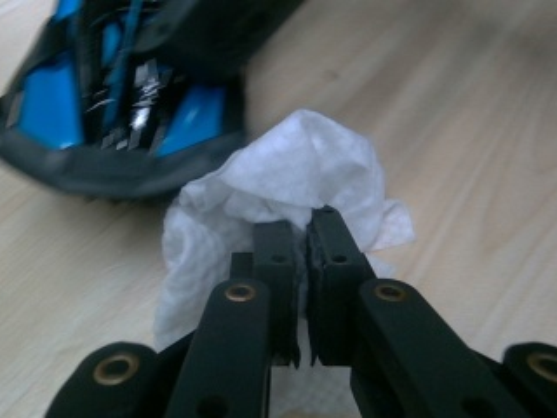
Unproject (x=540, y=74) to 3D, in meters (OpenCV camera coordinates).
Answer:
(0.108, -0.056, 0.161)

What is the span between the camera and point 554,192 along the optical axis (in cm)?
13.8

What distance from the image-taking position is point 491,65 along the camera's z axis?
16.0 cm

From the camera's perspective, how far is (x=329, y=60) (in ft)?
0.497

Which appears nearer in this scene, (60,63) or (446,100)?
(60,63)

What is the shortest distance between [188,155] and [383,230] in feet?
0.201

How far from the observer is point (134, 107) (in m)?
0.099

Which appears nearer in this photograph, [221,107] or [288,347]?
[288,347]

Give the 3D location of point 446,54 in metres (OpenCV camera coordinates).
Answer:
(0.069, -0.064, 0.160)

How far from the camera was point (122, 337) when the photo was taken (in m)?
0.102

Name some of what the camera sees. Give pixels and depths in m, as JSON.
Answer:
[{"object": "crumpled white wipe", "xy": [281, 183], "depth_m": 0.076}]

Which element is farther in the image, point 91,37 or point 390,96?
point 390,96

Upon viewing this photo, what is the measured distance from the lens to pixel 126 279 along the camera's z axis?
4.27 inches

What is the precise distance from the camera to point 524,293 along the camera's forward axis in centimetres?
12.2

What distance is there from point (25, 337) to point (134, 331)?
0.029 metres

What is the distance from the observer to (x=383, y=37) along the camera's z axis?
160 mm

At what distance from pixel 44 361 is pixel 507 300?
0.446 ft

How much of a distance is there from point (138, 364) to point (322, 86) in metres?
0.121
